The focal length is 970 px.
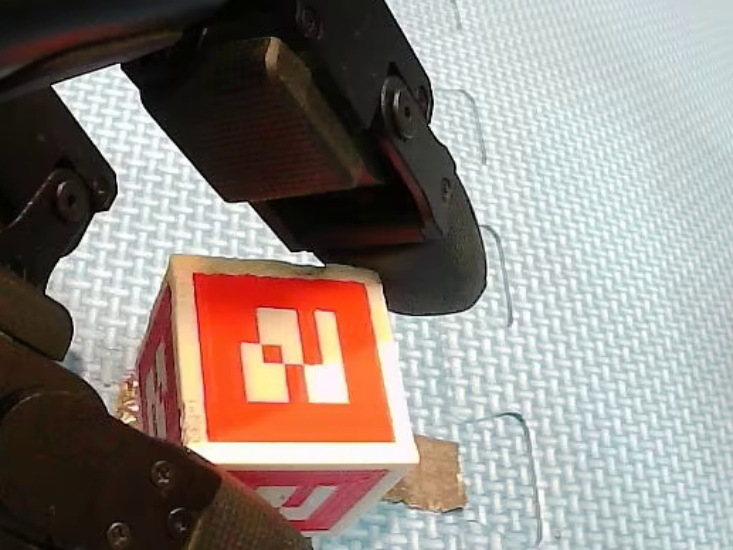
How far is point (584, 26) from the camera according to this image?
1.135 feet

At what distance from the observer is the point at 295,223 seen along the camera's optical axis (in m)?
0.145

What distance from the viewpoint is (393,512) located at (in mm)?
184

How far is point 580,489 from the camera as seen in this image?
0.677 ft

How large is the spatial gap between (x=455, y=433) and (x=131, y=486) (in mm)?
117

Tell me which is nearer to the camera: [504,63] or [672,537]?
[672,537]

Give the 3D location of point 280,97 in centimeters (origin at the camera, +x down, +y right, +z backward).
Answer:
(-2.1, -1.0, -11.2)

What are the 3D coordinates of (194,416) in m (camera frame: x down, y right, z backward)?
(0.018, -0.023, -0.125)

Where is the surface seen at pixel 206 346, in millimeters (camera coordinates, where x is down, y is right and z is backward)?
(10, -22, -131)

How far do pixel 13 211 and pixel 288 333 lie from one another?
4.3 cm

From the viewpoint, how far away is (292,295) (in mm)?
141

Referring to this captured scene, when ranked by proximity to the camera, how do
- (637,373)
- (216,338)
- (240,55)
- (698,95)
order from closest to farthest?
1. (240,55)
2. (216,338)
3. (637,373)
4. (698,95)

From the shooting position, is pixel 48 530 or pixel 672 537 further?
pixel 672 537

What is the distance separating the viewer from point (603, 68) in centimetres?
32.9

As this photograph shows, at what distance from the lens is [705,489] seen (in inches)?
8.73

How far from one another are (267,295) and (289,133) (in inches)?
1.18

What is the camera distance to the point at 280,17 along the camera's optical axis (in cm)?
10.6

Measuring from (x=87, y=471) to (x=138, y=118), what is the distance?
146 millimetres

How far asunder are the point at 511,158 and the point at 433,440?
0.334 ft

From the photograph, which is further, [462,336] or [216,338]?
[462,336]

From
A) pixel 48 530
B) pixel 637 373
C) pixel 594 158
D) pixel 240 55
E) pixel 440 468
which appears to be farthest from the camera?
pixel 594 158

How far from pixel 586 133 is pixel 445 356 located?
116 mm

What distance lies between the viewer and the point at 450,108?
0.898 ft
